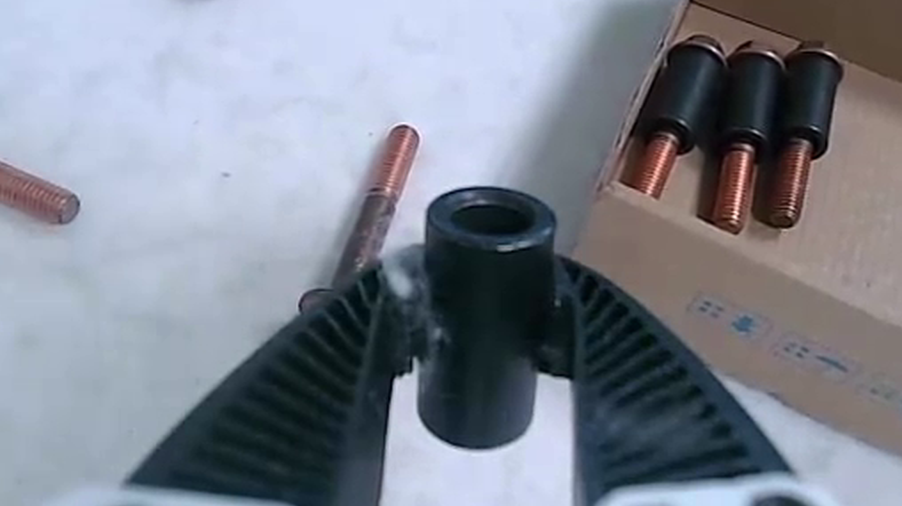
**How wide do my fingers need to spread to hold the upright black sleeve located at <489, 327>? Report lengths in cm. Digits only.**
1.9

**Give me the longest visible dimension of the upright black sleeve located at <489, 327>. Report lengths in cm. Digits only.**
4.2

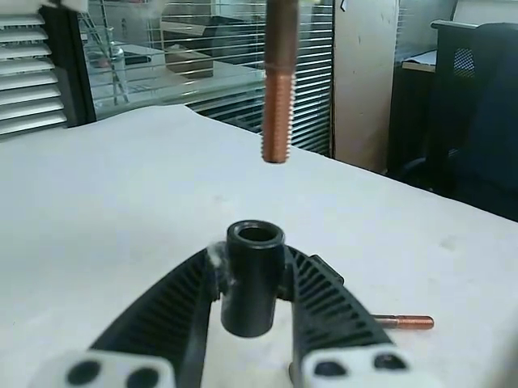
**How wide do my fingers need to spread to hold the black sleeve located at <253, 284>? Report lengths in cm. Digits only.**
2.0

**Give me the longest visible dimension of the black sleeve located at <253, 284>. Report lengths in cm. Digits only.**
4.0

